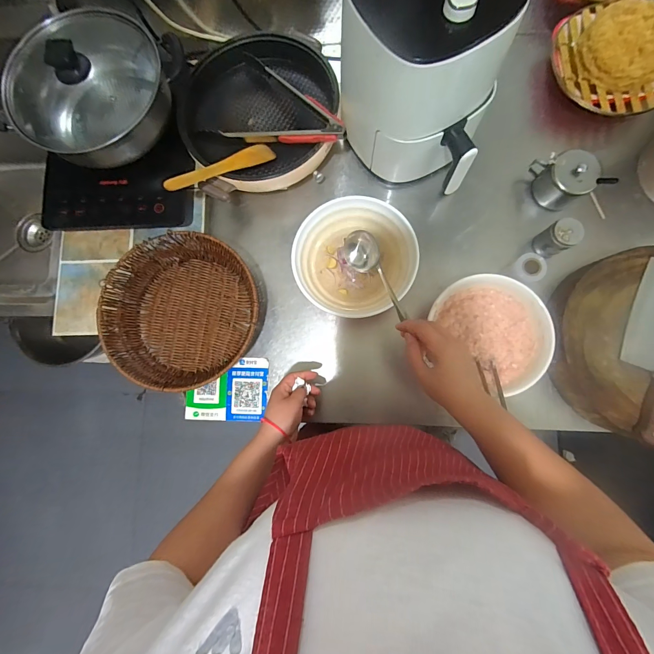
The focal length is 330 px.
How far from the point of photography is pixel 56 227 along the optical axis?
64.2cm

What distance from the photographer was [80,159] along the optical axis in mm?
602

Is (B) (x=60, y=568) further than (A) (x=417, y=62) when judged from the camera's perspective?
Yes

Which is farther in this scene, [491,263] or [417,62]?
[491,263]

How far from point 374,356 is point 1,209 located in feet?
3.763

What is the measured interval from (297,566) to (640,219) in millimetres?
813

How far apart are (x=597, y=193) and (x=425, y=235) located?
0.307 metres

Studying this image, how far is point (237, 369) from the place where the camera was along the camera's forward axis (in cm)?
63.9

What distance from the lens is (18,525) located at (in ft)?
4.517

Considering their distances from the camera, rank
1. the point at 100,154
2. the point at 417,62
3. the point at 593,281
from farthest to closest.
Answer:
the point at 100,154 → the point at 593,281 → the point at 417,62

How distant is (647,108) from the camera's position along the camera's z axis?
579 mm

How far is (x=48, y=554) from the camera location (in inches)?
53.70

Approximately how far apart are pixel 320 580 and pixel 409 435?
20.5 centimetres

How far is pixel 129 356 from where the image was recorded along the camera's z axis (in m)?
0.609

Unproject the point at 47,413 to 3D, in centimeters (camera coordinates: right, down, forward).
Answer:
(-122.7, 37.9, 143.6)

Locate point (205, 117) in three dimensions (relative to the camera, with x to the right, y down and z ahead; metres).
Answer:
(-0.230, -0.397, 0.619)

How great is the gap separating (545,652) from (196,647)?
186mm

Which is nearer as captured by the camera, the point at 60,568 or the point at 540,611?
the point at 540,611

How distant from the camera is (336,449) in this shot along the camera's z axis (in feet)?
1.090

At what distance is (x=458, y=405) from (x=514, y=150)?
0.555 m

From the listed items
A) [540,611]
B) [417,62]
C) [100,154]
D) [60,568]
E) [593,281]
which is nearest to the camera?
[540,611]

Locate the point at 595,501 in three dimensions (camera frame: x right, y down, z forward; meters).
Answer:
(0.266, 0.173, 0.324)

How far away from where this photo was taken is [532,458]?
1.150 feet
